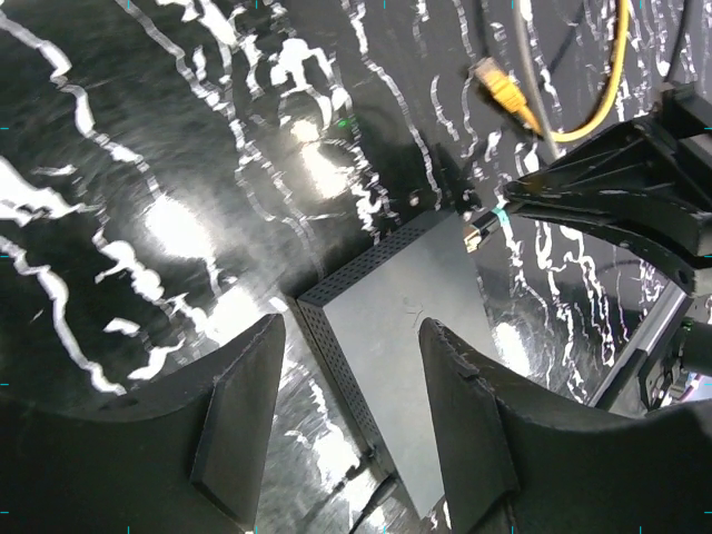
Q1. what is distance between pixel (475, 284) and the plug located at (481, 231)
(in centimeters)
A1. 3.4cm

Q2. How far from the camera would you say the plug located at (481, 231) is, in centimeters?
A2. 27.1cm

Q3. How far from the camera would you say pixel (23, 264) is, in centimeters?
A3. 15.3cm

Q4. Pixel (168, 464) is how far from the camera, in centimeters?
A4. 6.2cm

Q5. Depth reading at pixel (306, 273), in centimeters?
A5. 22.1cm

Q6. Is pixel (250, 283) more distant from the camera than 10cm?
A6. yes

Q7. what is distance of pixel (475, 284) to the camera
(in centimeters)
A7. 26.2cm

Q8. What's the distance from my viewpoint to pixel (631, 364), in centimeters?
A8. 48.8cm

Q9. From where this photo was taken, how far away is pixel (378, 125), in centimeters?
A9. 23.6cm

